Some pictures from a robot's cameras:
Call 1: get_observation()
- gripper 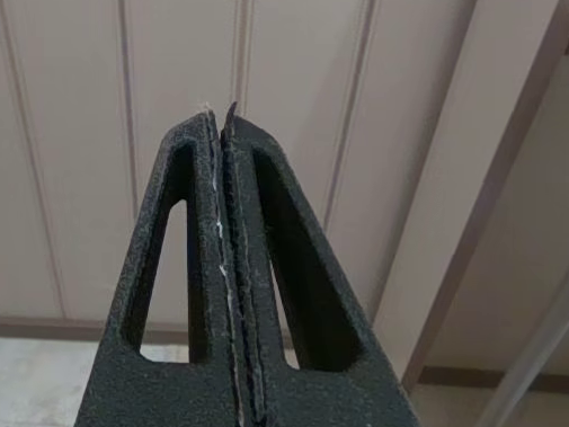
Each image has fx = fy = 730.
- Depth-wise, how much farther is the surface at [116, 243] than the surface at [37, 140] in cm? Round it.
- 15 cm
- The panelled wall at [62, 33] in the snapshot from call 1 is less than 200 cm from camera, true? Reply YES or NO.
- YES
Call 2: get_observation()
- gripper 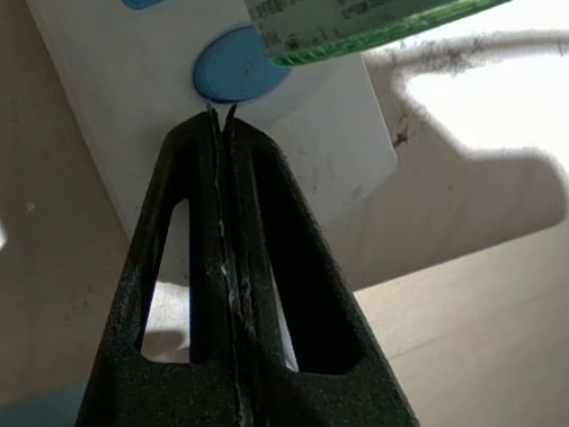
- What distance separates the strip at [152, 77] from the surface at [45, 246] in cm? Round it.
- 4 cm
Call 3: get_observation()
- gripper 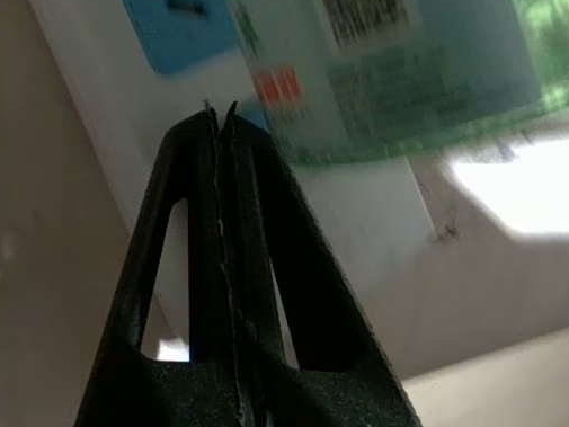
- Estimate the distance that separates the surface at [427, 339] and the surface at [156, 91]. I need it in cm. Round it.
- 11 cm
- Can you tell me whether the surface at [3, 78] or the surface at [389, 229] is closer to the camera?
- The surface at [3, 78]
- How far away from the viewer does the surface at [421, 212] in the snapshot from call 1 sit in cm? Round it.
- 83 cm
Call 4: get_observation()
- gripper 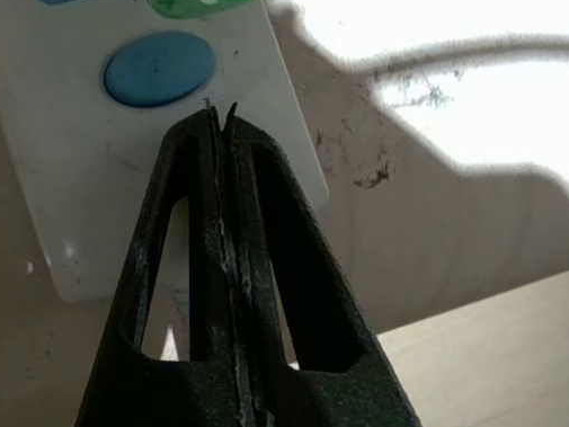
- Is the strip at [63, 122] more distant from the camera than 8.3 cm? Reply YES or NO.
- YES
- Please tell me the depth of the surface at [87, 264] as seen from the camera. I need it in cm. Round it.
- 14 cm
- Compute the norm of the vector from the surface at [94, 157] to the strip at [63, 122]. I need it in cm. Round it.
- 1 cm
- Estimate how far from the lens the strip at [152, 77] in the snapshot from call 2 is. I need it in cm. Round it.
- 14 cm
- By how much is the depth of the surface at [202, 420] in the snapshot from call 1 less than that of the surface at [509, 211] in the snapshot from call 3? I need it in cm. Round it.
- 15 cm
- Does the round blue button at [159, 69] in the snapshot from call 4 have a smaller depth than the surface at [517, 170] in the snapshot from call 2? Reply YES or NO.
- YES
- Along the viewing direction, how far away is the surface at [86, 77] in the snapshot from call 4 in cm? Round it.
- 14 cm
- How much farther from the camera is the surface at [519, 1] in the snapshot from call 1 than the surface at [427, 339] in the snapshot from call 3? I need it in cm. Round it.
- 35 cm
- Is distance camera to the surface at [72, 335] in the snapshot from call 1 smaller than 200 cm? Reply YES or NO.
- YES
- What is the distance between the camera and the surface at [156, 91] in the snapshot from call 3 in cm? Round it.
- 14 cm
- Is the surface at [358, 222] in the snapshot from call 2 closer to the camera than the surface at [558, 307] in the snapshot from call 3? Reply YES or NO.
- YES
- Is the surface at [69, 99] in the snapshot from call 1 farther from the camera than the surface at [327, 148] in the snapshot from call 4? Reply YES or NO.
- YES
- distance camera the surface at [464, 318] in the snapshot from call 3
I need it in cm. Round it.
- 21 cm
